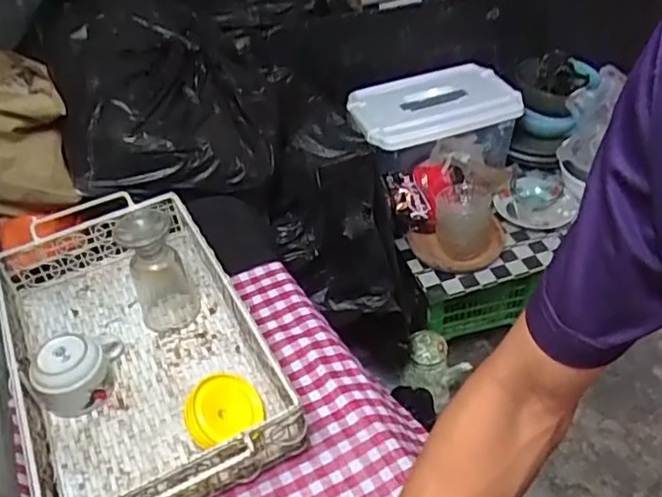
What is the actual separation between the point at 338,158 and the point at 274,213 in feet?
0.463

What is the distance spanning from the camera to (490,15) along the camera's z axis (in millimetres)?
1489

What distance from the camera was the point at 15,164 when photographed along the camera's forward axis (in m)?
0.834

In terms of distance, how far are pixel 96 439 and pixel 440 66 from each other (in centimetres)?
119.6

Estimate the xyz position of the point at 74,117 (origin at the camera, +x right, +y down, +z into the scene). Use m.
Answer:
(-0.360, -0.184, 0.855)

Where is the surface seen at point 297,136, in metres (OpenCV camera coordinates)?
(-0.057, -0.189, 1.031)

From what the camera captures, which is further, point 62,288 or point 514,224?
point 514,224

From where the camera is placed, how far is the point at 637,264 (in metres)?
0.324

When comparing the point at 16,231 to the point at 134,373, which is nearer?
the point at 134,373

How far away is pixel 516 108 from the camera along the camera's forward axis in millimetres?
1399

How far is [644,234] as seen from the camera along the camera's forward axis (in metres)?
0.316

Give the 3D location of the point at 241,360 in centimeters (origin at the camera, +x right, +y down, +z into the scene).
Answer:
(-10.7, 13.3, 72.4)

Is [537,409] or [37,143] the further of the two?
[37,143]

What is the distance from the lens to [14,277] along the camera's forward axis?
31.00 inches

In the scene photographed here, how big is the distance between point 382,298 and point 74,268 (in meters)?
0.577

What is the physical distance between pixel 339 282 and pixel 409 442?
0.495 metres

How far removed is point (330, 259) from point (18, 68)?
587 mm

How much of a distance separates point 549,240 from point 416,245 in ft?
0.938

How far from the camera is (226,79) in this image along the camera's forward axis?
0.990 metres

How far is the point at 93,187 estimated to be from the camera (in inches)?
32.67

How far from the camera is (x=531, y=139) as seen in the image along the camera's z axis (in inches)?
57.21

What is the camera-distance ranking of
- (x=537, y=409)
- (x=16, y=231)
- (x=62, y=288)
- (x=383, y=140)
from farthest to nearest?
(x=383, y=140)
(x=16, y=231)
(x=62, y=288)
(x=537, y=409)

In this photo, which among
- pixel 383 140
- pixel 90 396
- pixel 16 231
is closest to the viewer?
pixel 90 396
